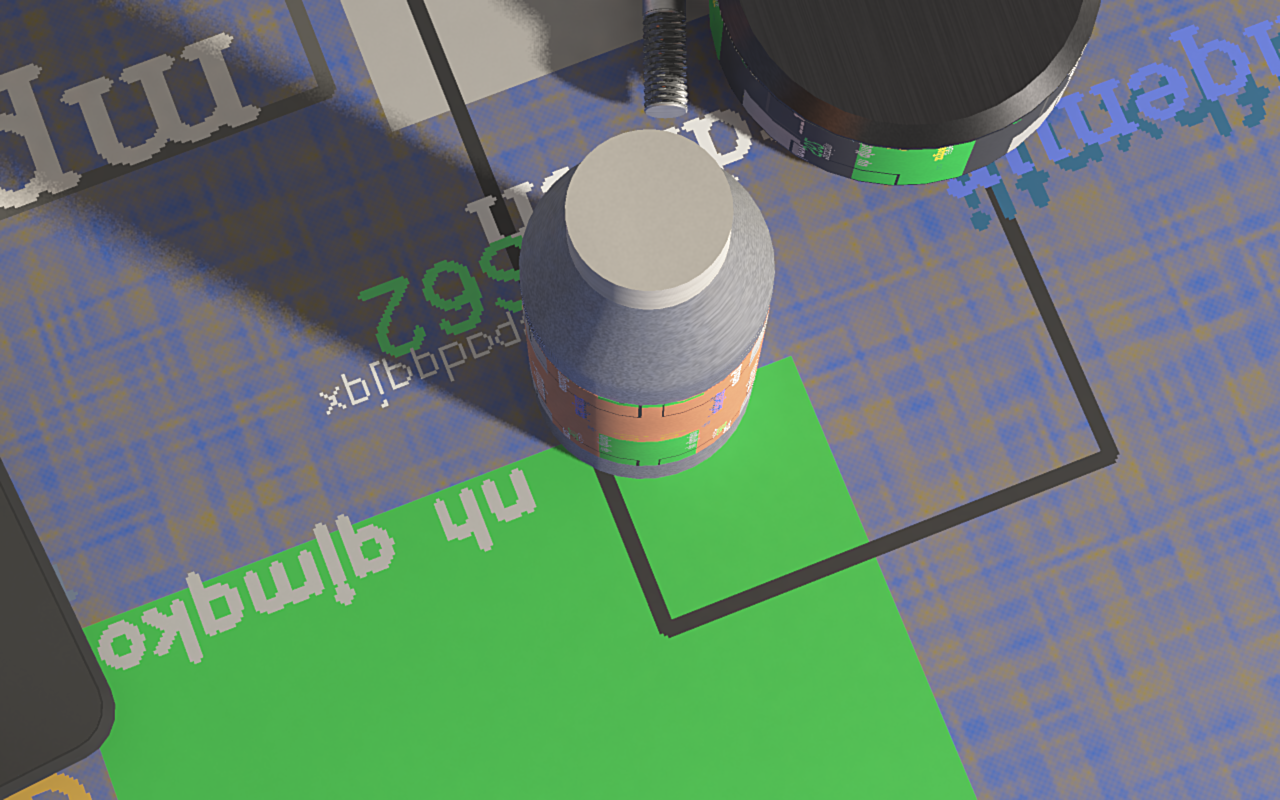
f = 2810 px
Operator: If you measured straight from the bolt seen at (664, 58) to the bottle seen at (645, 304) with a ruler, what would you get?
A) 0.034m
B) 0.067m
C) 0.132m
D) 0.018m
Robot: C
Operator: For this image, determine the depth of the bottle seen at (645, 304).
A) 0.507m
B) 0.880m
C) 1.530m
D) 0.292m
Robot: A
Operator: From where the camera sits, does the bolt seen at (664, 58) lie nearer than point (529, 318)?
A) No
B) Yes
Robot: A
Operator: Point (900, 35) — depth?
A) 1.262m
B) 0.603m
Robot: B
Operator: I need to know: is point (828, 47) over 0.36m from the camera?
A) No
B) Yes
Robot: B
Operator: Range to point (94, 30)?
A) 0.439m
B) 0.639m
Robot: B
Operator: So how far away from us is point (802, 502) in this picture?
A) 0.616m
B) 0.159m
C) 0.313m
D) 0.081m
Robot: A
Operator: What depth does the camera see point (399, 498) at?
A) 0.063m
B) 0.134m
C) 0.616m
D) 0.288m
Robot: C
